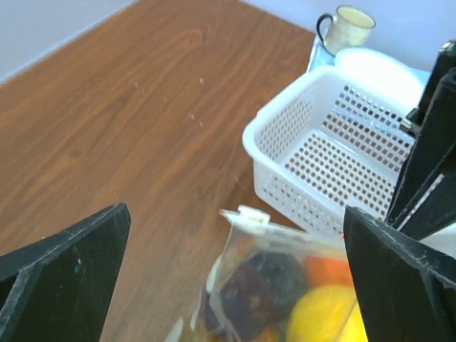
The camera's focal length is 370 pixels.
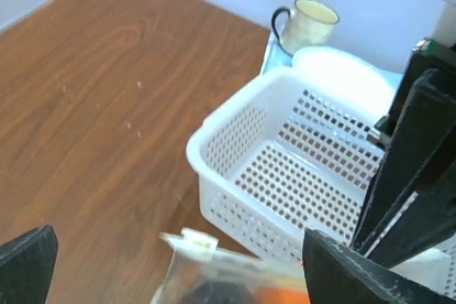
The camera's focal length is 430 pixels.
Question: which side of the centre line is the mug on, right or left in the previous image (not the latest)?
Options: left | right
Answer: right

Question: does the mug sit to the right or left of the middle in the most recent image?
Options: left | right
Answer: right

